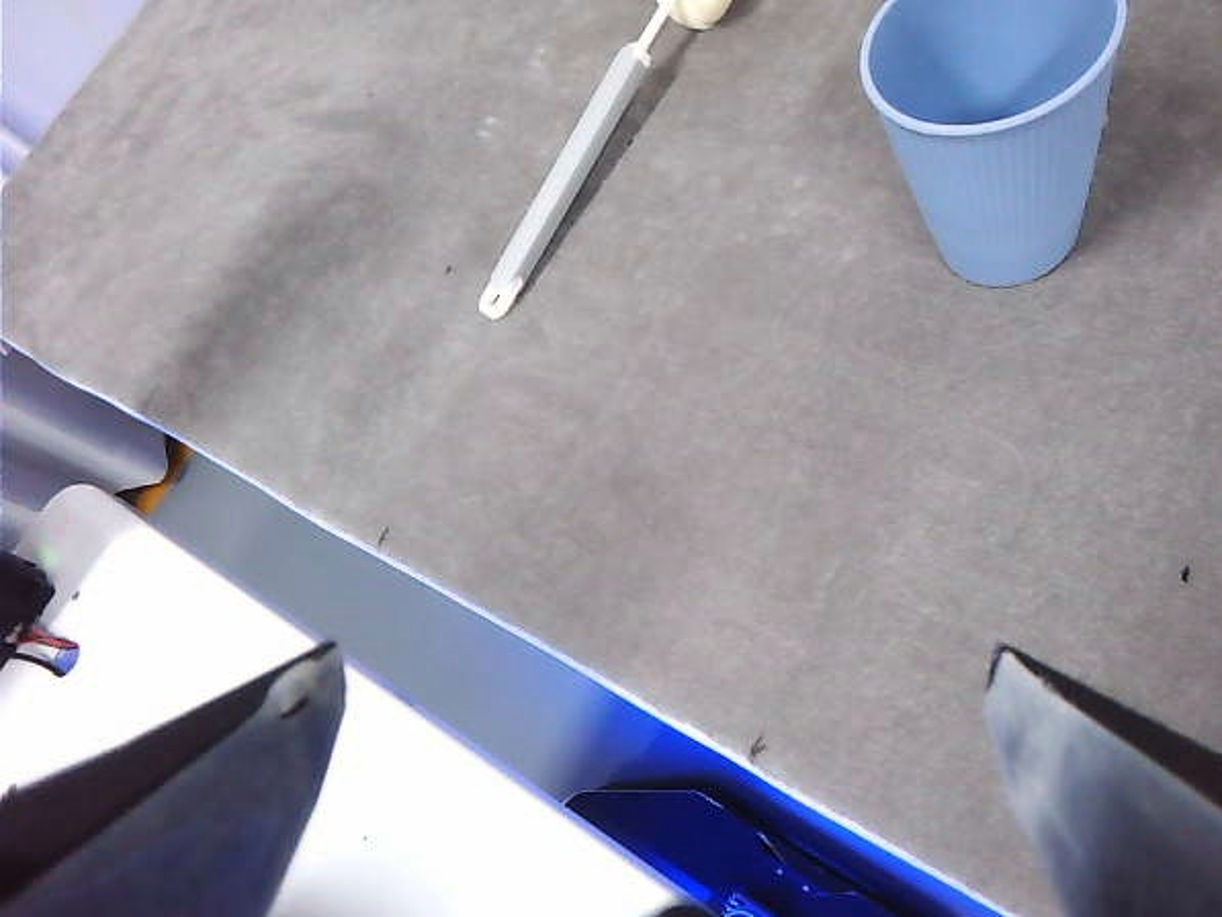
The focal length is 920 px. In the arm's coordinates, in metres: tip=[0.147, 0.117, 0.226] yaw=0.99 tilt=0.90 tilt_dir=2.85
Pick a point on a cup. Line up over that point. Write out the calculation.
Cup: at (989, 91)
Going straight down, the gripper lands at: (879, 847)
Gap right in the image ~ 0.077 m
Gap up in the image ~ 0.261 m
Image right, in the arm's axes = (cos(yaw), sin(yaw)) = (cos(0.99), sin(0.99)) = (0.549, 0.836)
Image up, in the arm's axes = (-sin(yaw), cos(yaw)) = (-0.836, 0.549)
Move = gap right * image right + gap up * image up = 0.077 * (0.549, 0.836) + 0.261 * (-0.836, 0.549) = (-0.176, 0.208) m
Target = tip + move = (0.147, 0.117) + (-0.176, 0.208) = (-0.029, 0.325) m
Length of the move = sqrt((-0.176)**2 + 0.208**2) = 0.272 m
Lined up to begin with (within 0.02 m)? 0.272 >= 0.02, so no
